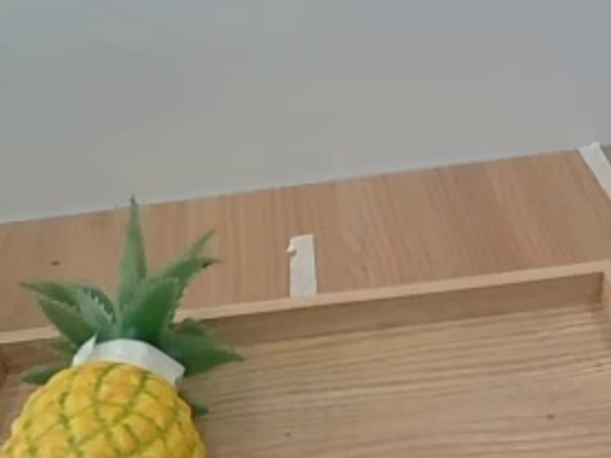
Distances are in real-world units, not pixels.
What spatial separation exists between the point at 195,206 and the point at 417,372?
0.205 meters

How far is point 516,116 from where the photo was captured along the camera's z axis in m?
0.480

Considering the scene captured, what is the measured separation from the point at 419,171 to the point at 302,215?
0.253 feet

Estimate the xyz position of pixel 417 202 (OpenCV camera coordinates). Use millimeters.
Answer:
(60, -14, 458)

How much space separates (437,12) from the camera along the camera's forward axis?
1.486 feet

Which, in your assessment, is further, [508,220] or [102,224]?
[102,224]

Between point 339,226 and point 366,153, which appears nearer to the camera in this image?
point 339,226

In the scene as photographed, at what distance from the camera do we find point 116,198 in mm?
498

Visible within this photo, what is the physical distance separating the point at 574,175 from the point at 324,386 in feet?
0.702

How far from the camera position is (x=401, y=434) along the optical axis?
0.294 metres

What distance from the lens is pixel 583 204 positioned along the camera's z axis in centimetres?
43.3

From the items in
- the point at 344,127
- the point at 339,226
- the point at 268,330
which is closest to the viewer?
the point at 268,330

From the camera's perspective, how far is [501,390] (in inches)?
12.06

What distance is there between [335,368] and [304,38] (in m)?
0.198

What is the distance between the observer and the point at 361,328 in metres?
0.348

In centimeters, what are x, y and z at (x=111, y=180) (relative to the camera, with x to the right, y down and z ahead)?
(-10.7, -2.6, 49.3)

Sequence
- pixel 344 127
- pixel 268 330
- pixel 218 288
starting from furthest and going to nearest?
1. pixel 344 127
2. pixel 218 288
3. pixel 268 330

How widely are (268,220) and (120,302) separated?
17.0 cm

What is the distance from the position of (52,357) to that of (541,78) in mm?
291

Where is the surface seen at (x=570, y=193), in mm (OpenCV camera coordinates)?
(138, -18, 444)

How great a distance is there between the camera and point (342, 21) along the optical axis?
45.4cm

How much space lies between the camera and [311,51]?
1.515 ft
